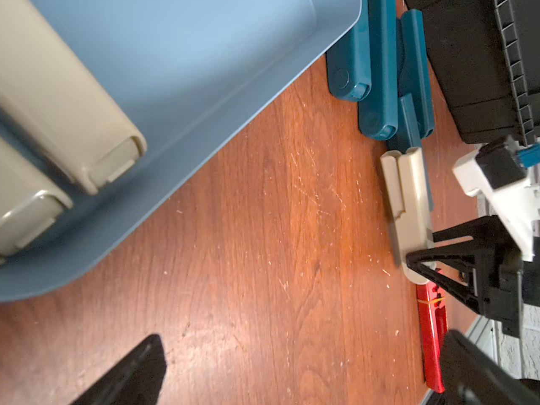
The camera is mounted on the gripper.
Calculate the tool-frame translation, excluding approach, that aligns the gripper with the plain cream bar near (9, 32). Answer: left 9.1 cm, up 8.6 cm
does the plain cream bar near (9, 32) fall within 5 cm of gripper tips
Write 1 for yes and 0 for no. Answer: 0
